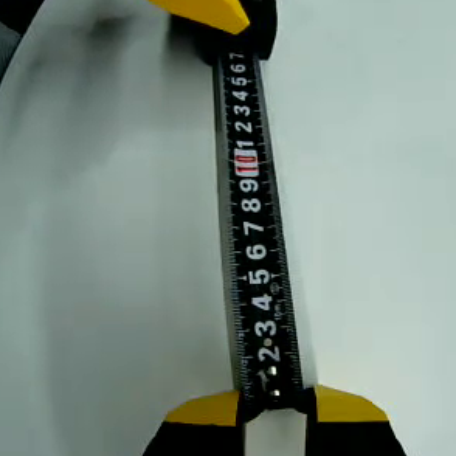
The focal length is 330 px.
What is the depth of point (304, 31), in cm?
17.2
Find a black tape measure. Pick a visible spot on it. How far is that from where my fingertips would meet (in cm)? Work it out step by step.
Where the fingertips would meet: pixel (287, 375), depth ≈ 12.5 cm
Black tape measure: pixel (258, 276), depth ≈ 11.9 cm
Ahead = object depth − fingertip depth = 11.9 − 12.5 = -0.6 cm
Right of the fingertips ≈ -1.1 cm
Down from the fingertips ≈ -4.3 cm
Straight-line distance = √(ahead² + right² + down²) = √((-0.6)² + (-1.1)² + (-4.3)²) = 4.5 cm
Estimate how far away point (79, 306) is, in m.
0.132
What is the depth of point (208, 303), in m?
0.134
